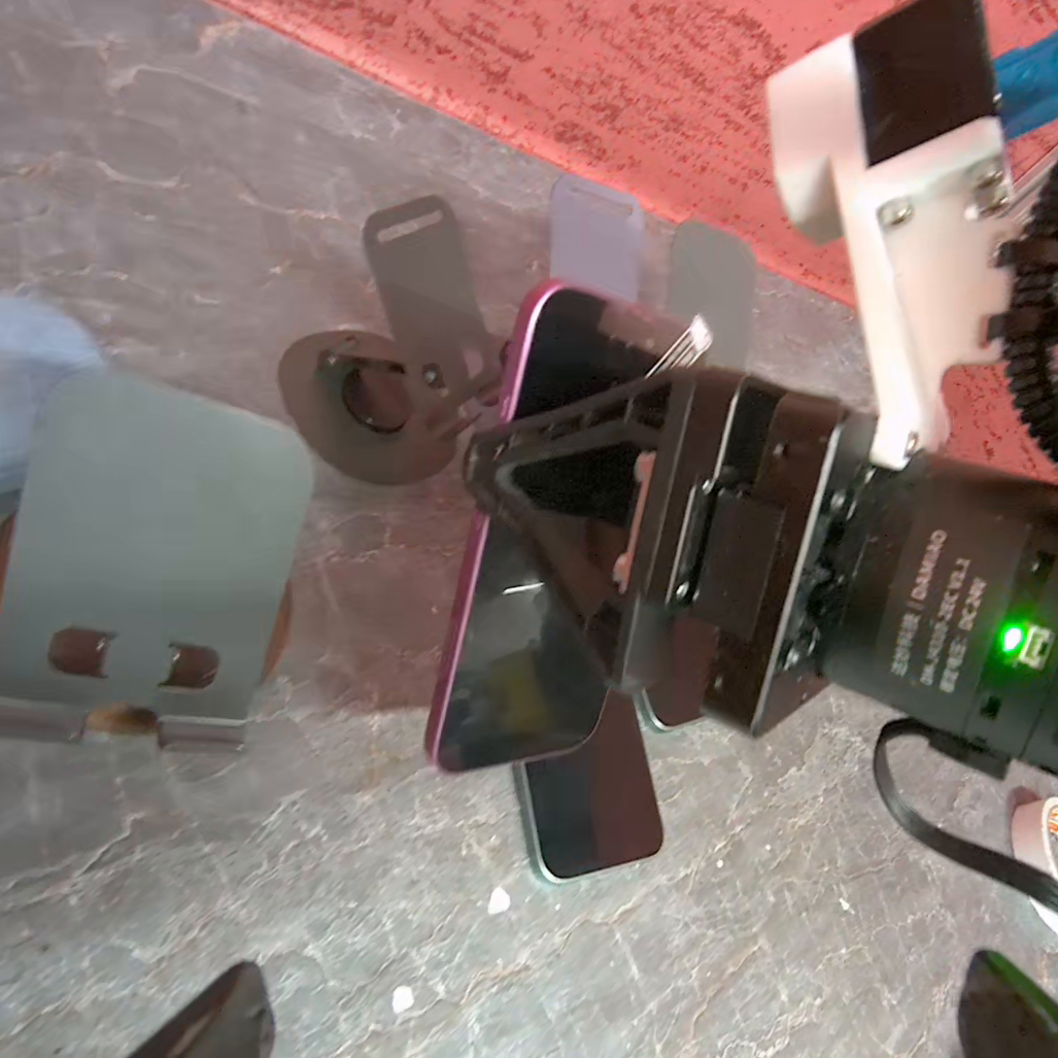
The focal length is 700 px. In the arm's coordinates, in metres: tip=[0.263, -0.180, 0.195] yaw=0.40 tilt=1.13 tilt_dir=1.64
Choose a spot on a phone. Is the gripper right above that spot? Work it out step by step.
Phone: pixel (592, 820)
Where the gripper would land: (281, 1041)
Offset right in the picture ≈ 0.114 m
Offset up in the picture ≈ 0.081 m
Picture right, in the arm's axes = (cos(yaw), sin(yaw)) = (cos(0.40), sin(0.40)) = (0.921, 0.389)
Picture up, in the arm's axes = (-sin(yaw), cos(yaw)) = (-0.389, 0.921)
Move = offset right × picture right + offset up × picture up = 0.114 × (0.921, 0.389) + 0.081 × (-0.389, 0.921) = (0.073, 0.119) m
Goal = tip + move = (0.263, -0.180) + (0.073, 0.119) = (0.336, -0.061) m
Length of the move = √(0.073² + 0.119²) = 0.140 m
Lined up (within 0.02 m)? 0.140 ≥ 0.02, so no
